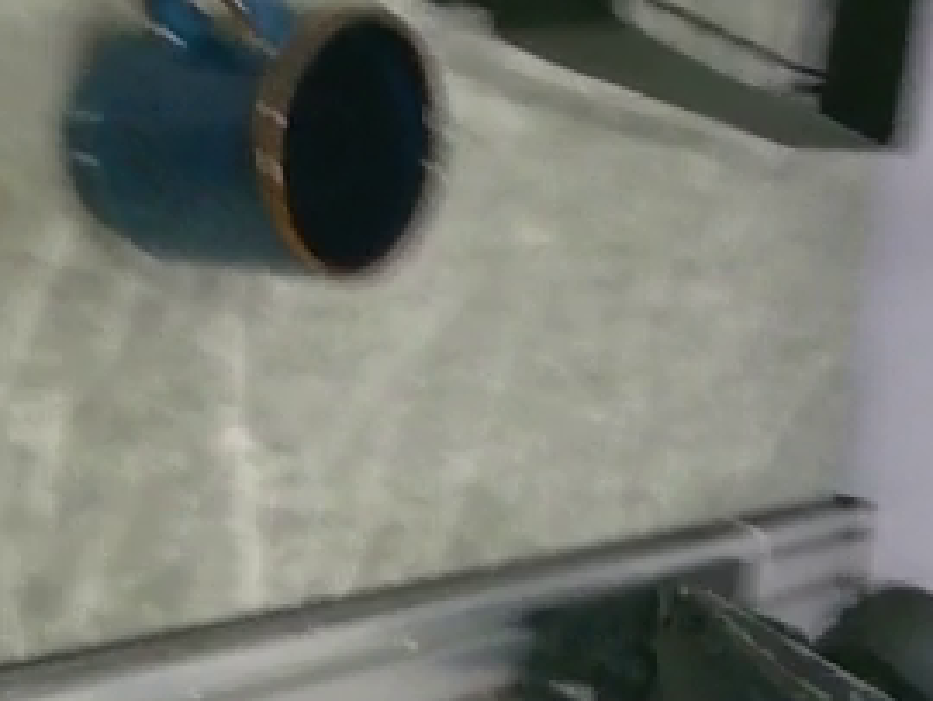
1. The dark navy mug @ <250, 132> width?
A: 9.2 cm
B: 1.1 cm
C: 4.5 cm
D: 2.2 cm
A
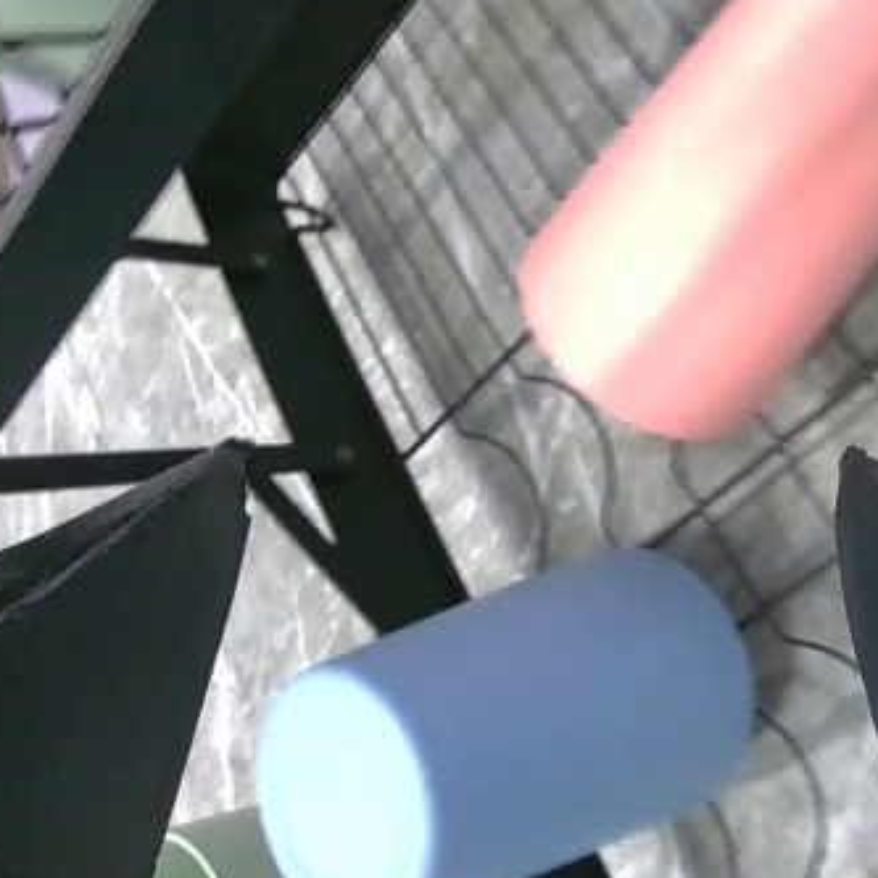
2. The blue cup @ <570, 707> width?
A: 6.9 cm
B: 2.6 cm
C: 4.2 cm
A
